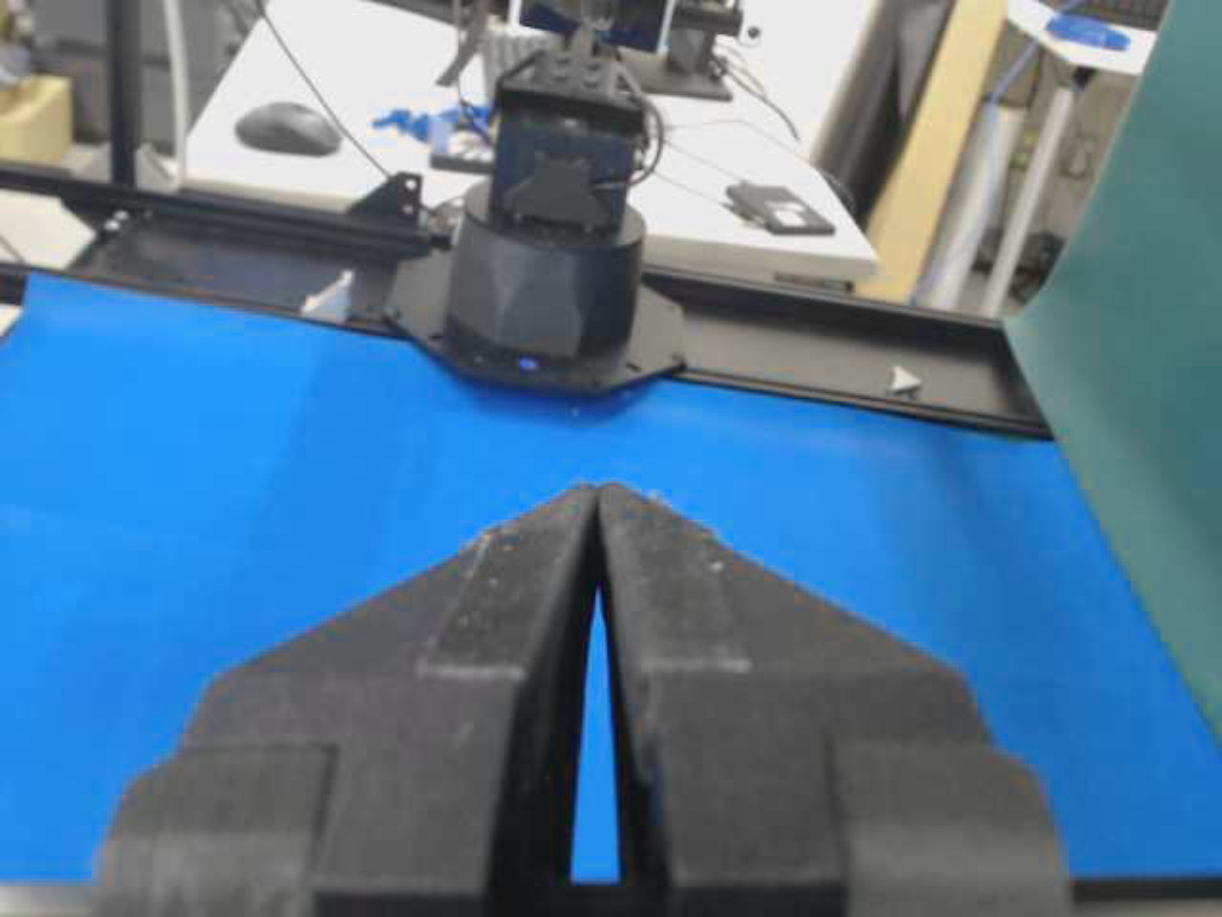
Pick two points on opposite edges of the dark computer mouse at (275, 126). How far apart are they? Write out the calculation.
True size: about 9.2 cm
Opposite edges: (235, 122), (338, 133)
Size in pixels = sqrt((338 - 235)^2 + (133 - 122)^2) = 104 px
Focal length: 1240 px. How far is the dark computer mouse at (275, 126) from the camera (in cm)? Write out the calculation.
Distance from the camera = focal length * true size / size in pixels = 1240 * 9.2 / 104 = 109.7 cm
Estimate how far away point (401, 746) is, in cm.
8.0
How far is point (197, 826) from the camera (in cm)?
7.8
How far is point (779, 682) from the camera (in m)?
0.088
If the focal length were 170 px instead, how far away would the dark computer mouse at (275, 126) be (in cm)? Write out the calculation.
Distance from the camera = focal length * true size / size in pixels = 170 * 9.2 / 104 = 15.0 cm
